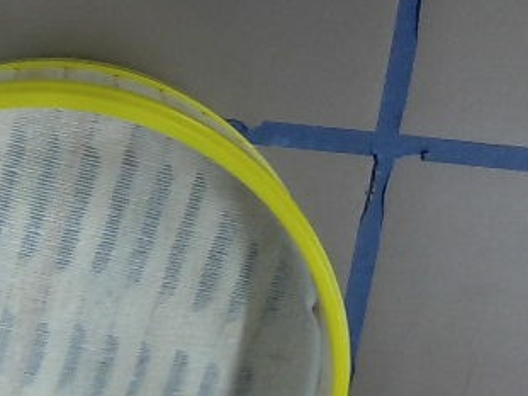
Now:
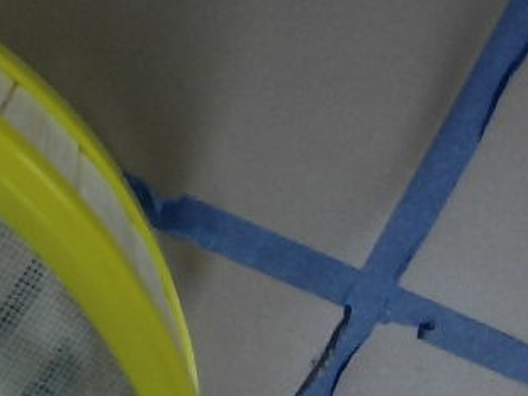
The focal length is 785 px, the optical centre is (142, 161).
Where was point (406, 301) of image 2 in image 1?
[407, 141]
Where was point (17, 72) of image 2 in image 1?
[160, 84]
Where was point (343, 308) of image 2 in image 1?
[372, 156]
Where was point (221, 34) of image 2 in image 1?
[256, 30]
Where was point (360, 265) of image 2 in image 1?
[374, 129]
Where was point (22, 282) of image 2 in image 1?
[195, 186]
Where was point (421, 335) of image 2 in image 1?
[423, 158]
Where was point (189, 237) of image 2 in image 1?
[273, 143]
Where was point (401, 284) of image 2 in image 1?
[401, 132]
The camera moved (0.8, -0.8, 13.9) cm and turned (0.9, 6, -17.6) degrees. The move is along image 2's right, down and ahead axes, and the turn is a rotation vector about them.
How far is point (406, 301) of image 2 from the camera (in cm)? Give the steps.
Same point in image 1: (407, 141)
Lens distortion: small
Without the rotation = (407, 141) rotated by (-0.9, -6, 17.6) degrees = (312, 220)
Shift in x = 312 - 406 = -94 px
Pixels from centre = 312 - 142 = 170 px
Depth = (focal length × move right - pixels from centre × move ahead) / shift = (785 × 0.8 - 170 × 13.9) / (-94) = (628 - 2363) / (-94) = -1735 / (-94) = 18.5 cm
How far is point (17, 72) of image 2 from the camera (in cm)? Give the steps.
Same point in image 1: (160, 84)
Lens distortion: small
Without the rotation = (160, 84) rotated by (-0.9, -6, 17.6) degrees = (100, 93)
Shift in x = 100 - 17 = 83 px
Pixels from centre = 100 - 142 = -42 px
Depth = (focal length × move right - pixels from centre × move ahead) / shift = (785 × 0.8 - (-42) × 13.9) / 83 = (628 - (-583.8)) / 83 = 1211.8 / 83 = 14.6 cm
